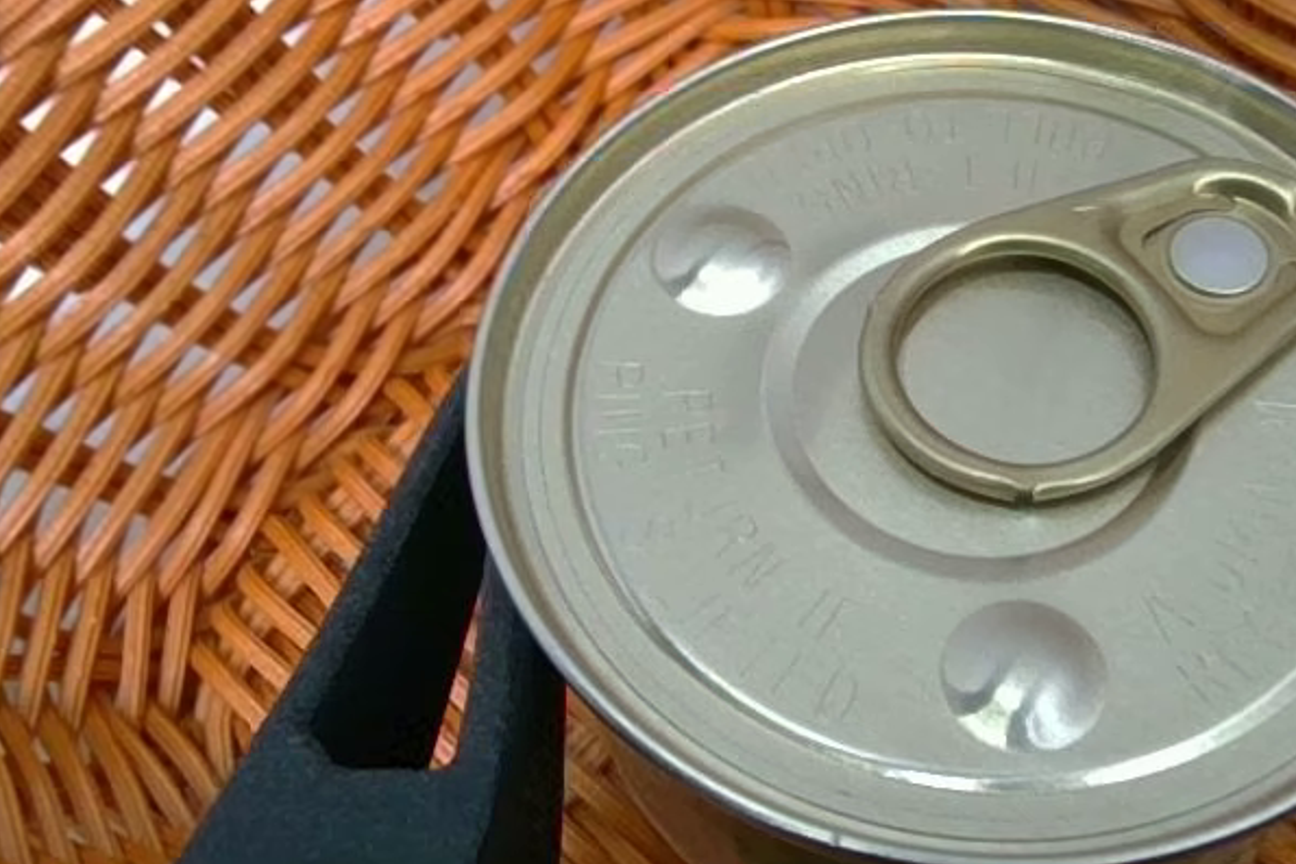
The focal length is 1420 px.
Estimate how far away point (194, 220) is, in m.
0.164
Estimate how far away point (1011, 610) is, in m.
0.086
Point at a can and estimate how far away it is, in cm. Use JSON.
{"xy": [996, 401], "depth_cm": 9.1}
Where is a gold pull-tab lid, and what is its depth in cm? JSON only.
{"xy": [1201, 238], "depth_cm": 9.6}
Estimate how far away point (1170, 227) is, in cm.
9.7
